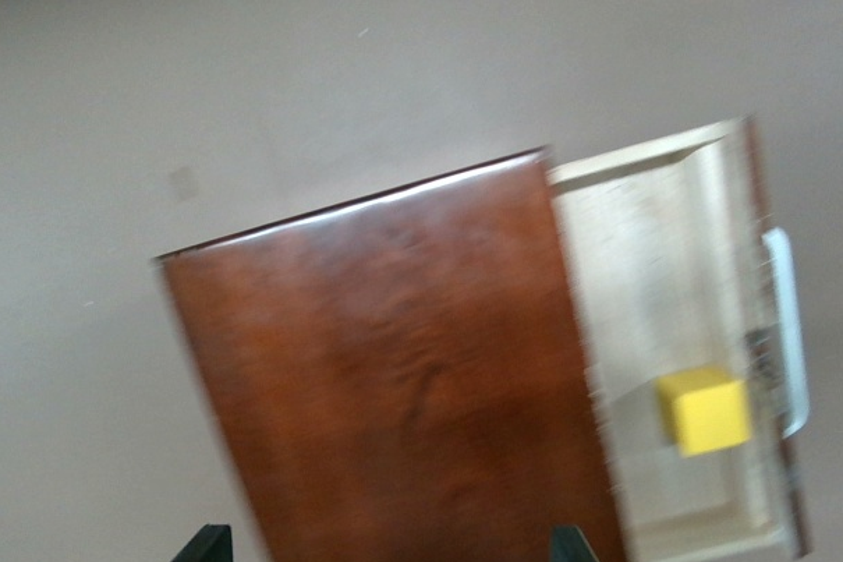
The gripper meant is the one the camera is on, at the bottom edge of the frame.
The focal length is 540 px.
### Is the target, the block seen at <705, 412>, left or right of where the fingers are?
Right.

